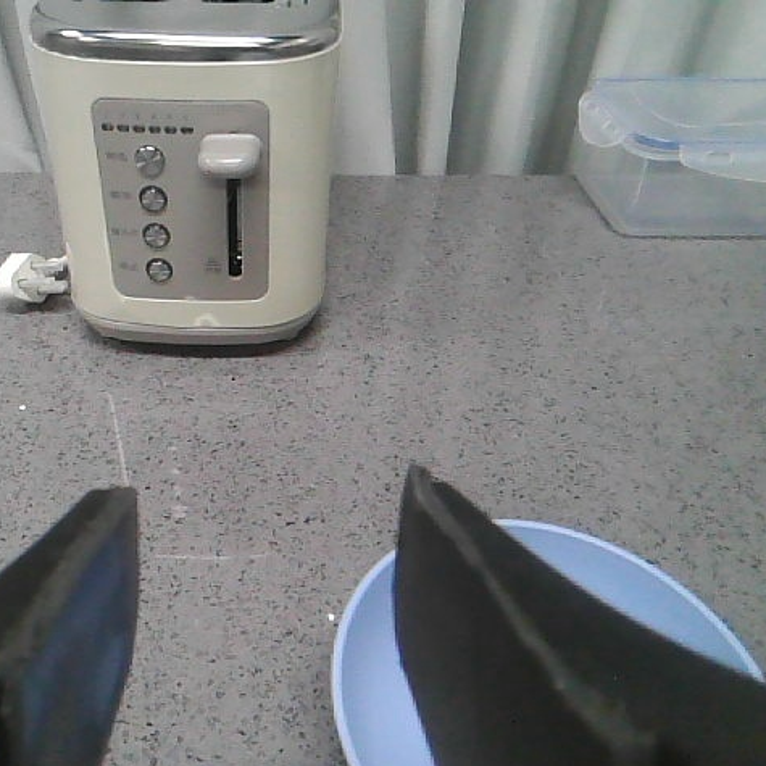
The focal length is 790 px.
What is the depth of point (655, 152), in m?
0.534
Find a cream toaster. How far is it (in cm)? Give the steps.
Location: (187, 108)
Endpoints: (54, 171), (329, 171)
Apparent size = 329 - 54 = 275 px
Physical size ≈ 14.0 cm
Distance = focal length × physical size / apparent size = 790 × 14.0 / 275 = 40.2 cm
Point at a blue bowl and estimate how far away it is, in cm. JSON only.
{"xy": [378, 721], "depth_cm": 27.3}
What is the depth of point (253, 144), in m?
0.368
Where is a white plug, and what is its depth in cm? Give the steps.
Location: (26, 278)
Endpoints: (30, 253), (30, 302)
Apparent size = 302 - 253 = 49 px
Physical size ≈ 3.0 cm
Distance = focal length × physical size / apparent size = 790 × 3.0 / 49 = 48.4 cm
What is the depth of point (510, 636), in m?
0.080
